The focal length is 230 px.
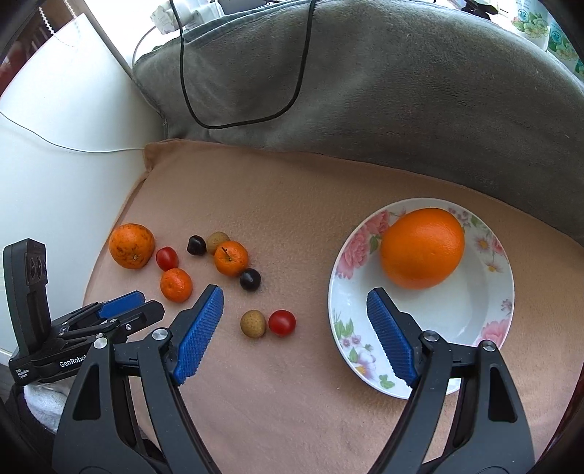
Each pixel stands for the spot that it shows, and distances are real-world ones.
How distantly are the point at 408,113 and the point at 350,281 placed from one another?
0.15 m

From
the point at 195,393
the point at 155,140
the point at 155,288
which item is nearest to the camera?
the point at 195,393

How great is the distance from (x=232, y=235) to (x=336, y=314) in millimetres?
157

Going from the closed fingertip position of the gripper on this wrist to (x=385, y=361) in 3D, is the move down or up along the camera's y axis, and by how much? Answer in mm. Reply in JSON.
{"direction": "down", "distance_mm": 71}

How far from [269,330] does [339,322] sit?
0.249ft

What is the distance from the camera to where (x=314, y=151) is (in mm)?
251

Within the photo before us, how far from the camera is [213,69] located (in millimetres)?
182

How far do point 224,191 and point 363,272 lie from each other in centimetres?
21.2

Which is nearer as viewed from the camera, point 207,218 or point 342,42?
point 342,42

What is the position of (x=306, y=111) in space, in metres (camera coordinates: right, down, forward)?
(0.013, -0.123, 0.208)

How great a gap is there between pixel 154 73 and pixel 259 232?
30.4cm

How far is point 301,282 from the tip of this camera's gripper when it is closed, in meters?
0.09

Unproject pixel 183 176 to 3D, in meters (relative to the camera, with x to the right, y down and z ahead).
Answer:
(-0.188, -0.092, 0.342)

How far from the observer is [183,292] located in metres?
0.23

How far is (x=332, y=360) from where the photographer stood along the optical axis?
0.18 meters

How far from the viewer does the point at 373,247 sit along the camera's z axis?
19.7 centimetres

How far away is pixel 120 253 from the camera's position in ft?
0.80

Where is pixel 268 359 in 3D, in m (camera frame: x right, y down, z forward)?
(-0.025, 0.125, 0.192)

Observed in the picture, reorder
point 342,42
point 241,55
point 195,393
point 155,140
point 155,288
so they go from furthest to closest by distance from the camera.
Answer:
point 155,140 → point 155,288 → point 195,393 → point 241,55 → point 342,42

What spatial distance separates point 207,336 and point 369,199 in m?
0.21

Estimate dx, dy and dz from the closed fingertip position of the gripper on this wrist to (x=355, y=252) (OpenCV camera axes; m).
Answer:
(0.054, -0.018, 0.064)

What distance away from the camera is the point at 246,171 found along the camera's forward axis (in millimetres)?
302

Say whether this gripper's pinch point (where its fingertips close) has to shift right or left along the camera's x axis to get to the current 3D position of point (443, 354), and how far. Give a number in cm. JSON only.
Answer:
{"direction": "right", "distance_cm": 5.1}

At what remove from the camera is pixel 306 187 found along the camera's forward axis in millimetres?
264

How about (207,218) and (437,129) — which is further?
(207,218)

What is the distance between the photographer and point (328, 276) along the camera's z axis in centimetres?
21.4

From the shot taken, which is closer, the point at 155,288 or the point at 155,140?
the point at 155,288
